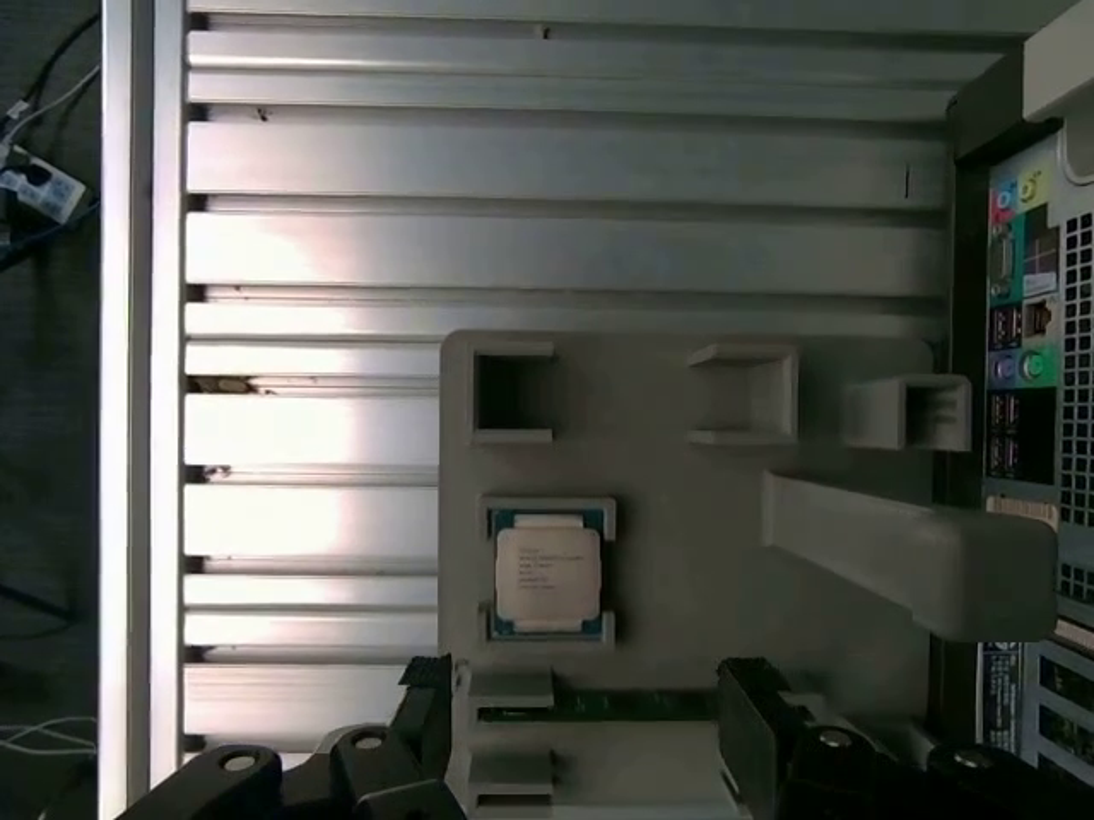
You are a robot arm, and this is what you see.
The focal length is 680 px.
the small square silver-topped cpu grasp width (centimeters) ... 4
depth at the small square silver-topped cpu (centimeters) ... 28
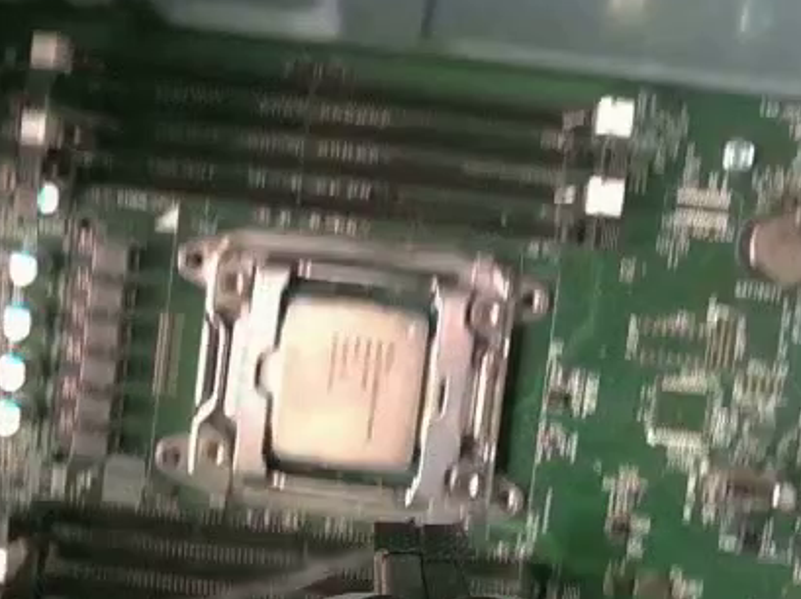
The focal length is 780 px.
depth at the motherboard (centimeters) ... 21
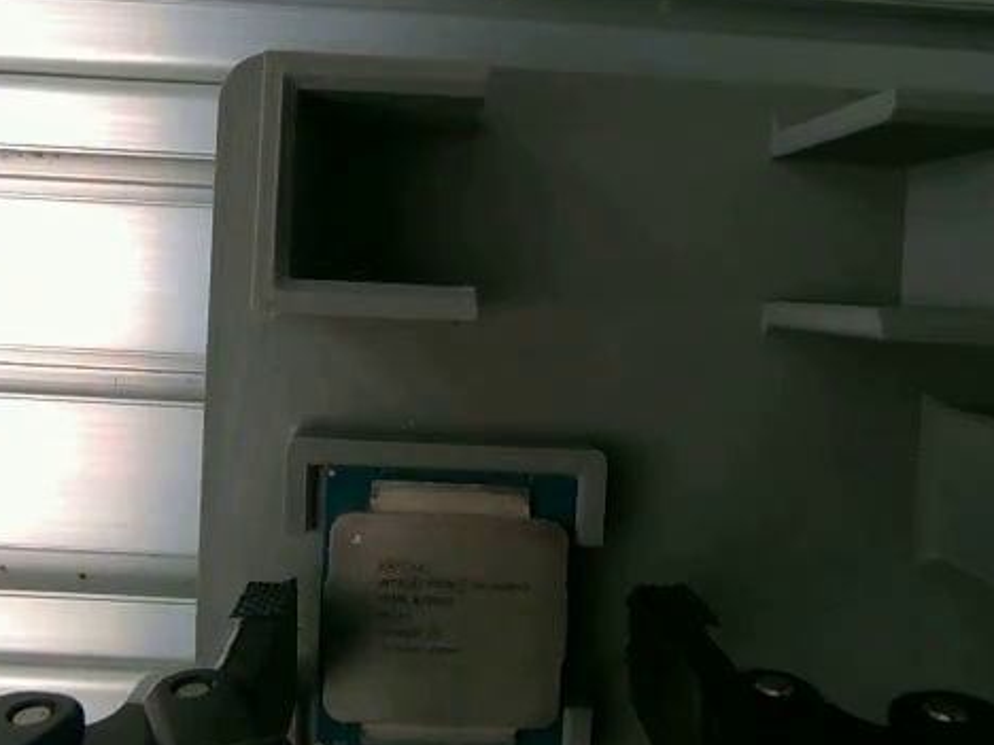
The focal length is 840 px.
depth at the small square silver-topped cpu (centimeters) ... 15
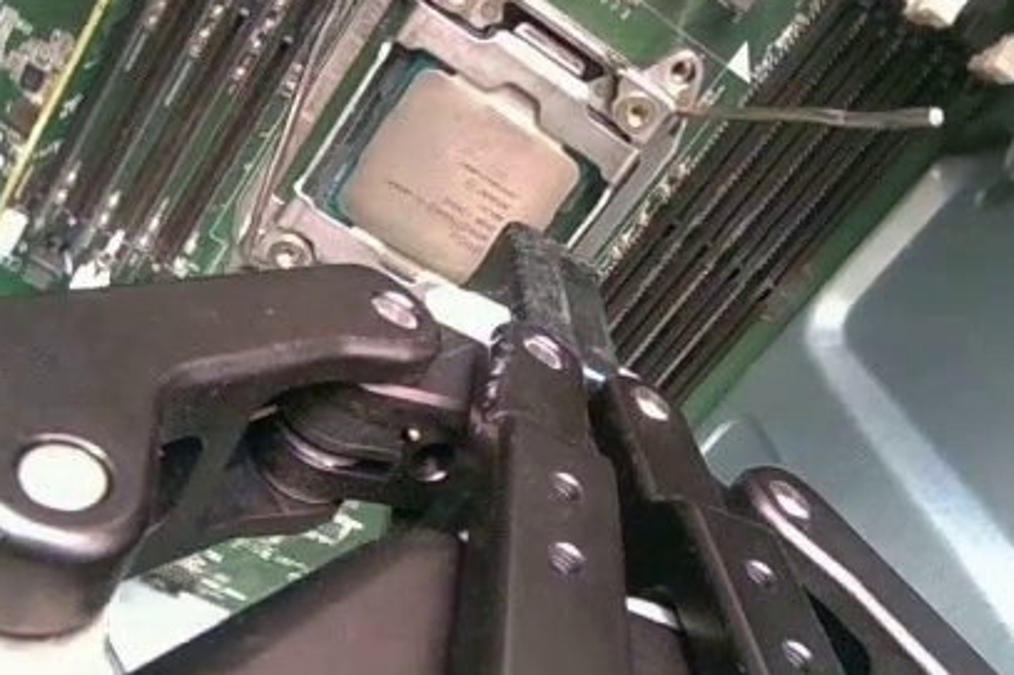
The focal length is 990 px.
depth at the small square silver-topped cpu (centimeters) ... 22
